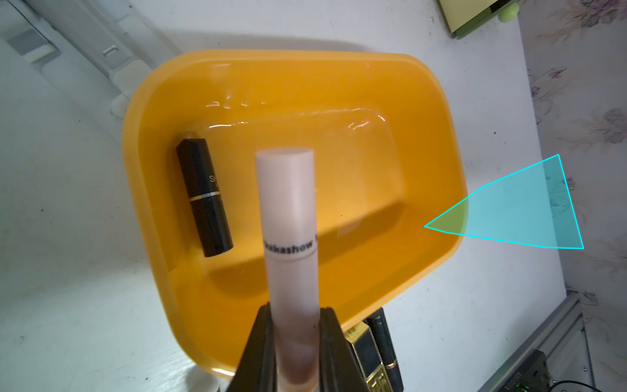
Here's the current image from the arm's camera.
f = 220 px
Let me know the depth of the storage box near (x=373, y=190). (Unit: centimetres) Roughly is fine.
24

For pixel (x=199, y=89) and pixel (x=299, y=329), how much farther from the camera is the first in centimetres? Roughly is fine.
6

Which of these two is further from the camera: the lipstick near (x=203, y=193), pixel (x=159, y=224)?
lipstick near (x=203, y=193)

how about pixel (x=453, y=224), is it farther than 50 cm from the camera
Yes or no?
No

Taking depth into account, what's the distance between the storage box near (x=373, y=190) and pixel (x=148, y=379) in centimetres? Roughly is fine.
23

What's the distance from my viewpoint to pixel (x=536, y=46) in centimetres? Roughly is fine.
48

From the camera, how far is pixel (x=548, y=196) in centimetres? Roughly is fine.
49

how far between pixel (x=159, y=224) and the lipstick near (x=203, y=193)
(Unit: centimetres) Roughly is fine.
4

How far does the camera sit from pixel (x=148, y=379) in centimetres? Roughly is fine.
14

